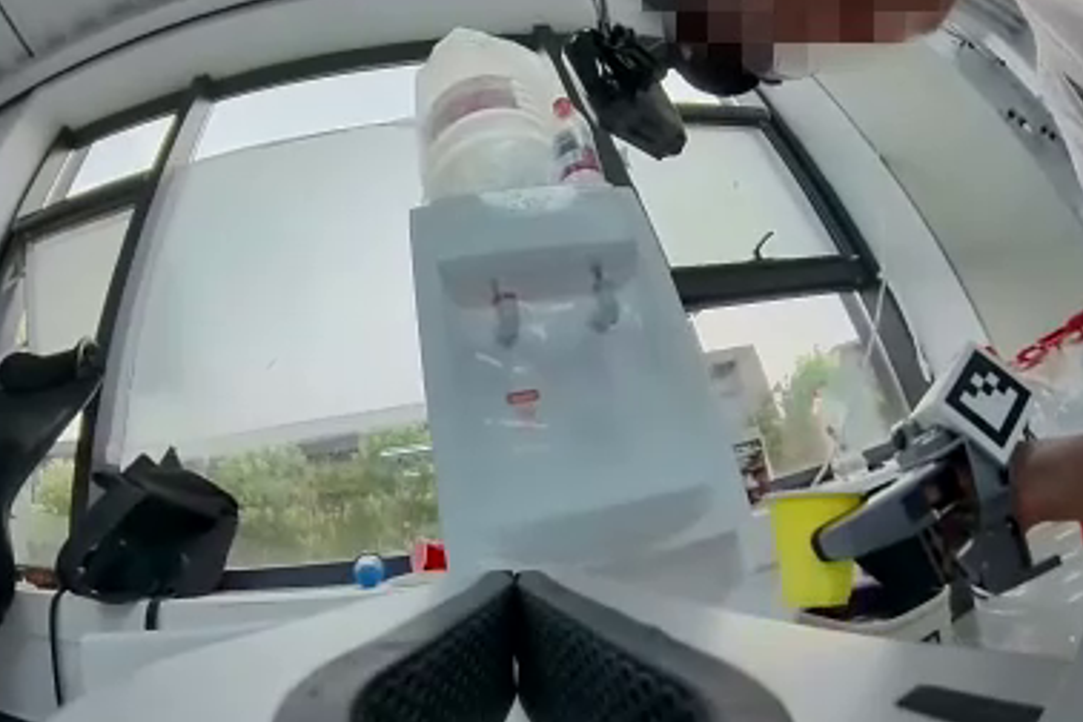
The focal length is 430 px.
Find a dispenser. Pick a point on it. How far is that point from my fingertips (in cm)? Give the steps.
Where the fingertips would meet: at (533, 562), depth ≈ 11.0 cm
Dispenser: at (542, 393), depth ≈ 44.9 cm
Forward = object depth - fingertip depth = 44.9 - 11.0 = 33.9 cm
Right of the fingertips ≈ 3.3 cm
Down from the fingertips ≈ -2.2 cm
Straight-line distance = √(forward² + right² + down²) = √(33.9² + 3.3² + (-2.2)²) = 34.1 cm
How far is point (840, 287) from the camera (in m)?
1.31
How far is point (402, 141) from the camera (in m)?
1.52
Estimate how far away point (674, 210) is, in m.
1.36
